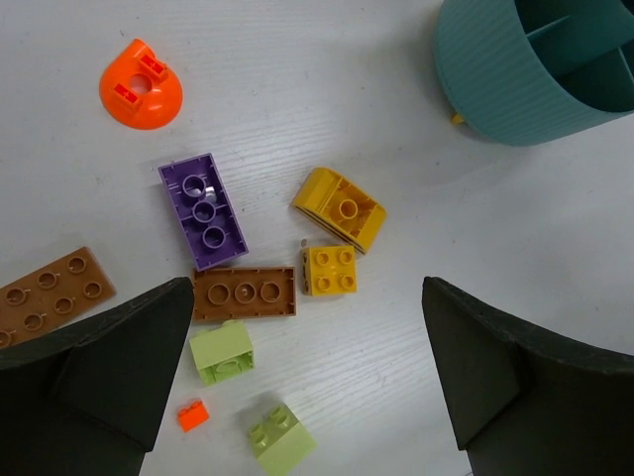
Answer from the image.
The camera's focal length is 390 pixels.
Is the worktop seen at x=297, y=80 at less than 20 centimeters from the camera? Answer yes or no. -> no
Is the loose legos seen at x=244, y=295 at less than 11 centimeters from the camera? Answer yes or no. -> no
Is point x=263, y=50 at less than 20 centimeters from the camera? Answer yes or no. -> no
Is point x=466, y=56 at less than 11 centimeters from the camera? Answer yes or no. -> no
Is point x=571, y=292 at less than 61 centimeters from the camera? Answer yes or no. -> yes
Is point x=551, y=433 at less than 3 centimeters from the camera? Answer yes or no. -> no
